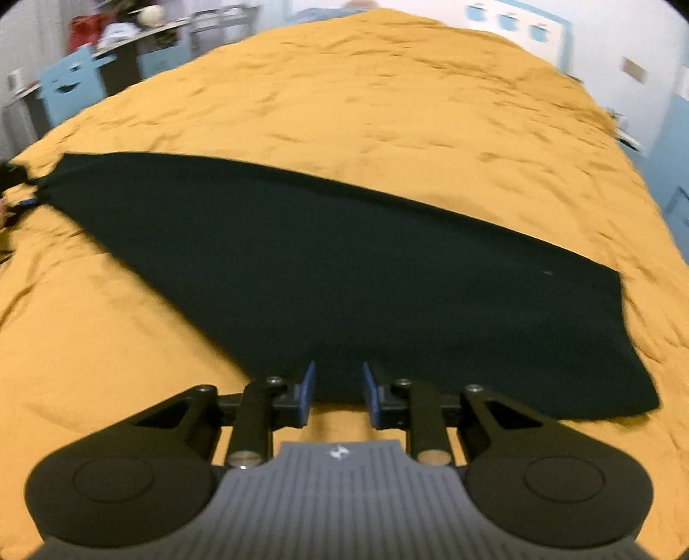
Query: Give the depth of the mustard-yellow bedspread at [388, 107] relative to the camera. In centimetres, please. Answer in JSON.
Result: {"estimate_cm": 56.2}
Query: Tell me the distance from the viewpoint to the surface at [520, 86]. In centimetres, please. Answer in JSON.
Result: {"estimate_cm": 80.1}
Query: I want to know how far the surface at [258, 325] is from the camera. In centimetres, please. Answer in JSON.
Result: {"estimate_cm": 22.4}
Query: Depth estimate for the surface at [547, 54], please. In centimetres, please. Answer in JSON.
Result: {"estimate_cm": 100.9}
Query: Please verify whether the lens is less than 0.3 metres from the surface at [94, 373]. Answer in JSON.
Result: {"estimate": true}
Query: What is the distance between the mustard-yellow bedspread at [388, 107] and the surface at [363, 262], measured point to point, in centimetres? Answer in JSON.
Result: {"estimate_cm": 45.7}
